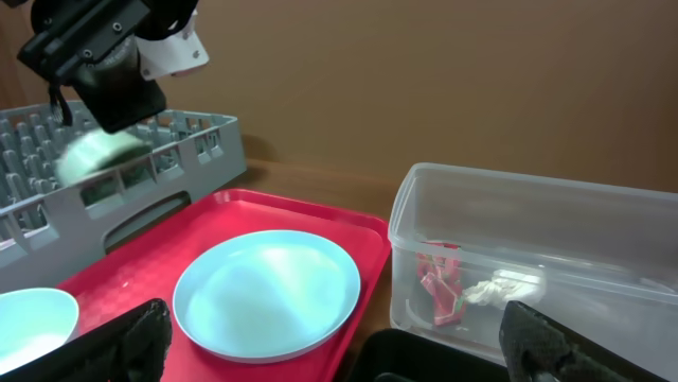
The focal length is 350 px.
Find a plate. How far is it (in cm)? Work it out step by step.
Pixel: (267, 291)
Endpoints: (174, 296), (358, 296)
Apparent size = 358 - 174 = 184 px
Real size ~ 17.8 cm
Distance = focal length * real size / apparent size = 350 * 17.8 / 184 = 33.9 cm
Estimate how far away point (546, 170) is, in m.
0.536
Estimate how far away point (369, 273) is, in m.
0.392
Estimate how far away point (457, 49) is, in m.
0.512
